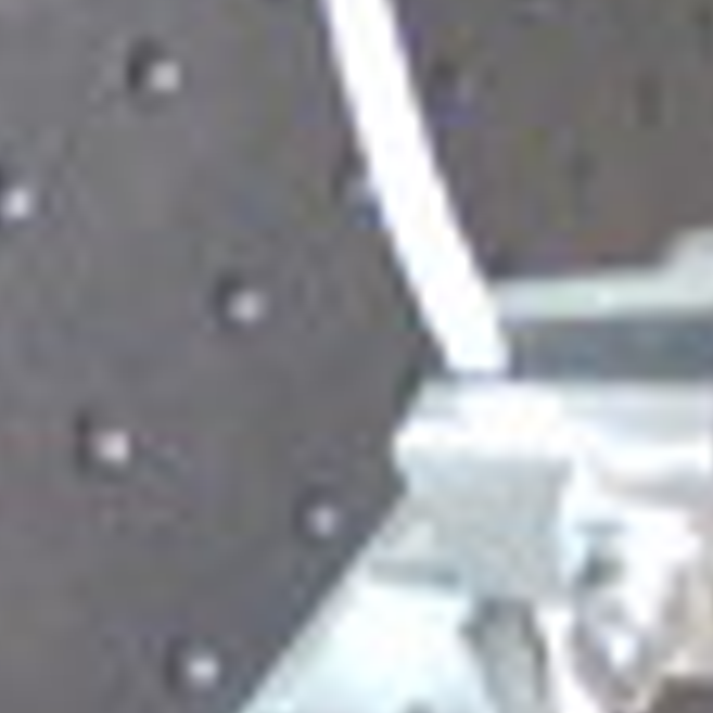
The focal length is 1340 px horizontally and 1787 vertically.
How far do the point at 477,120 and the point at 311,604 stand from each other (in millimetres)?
63

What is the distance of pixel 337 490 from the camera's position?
0.596ft

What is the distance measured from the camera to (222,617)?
16.8 cm

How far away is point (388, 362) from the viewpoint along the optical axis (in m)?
0.19

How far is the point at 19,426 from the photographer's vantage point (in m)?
0.15

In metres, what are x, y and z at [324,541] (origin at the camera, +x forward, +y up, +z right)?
(0.180, -0.019, -0.004)

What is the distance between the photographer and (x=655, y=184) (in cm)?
24.0

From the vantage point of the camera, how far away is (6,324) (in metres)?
0.15

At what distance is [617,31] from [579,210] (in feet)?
0.09

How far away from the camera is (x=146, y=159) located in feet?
0.53

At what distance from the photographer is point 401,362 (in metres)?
0.19

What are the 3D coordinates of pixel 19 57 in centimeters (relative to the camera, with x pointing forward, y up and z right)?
(14.9, 2.6, -3.9)

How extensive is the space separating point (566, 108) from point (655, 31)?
3.2cm

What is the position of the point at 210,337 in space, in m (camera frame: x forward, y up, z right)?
(0.167, 0.002, -0.018)

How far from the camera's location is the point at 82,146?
155 mm
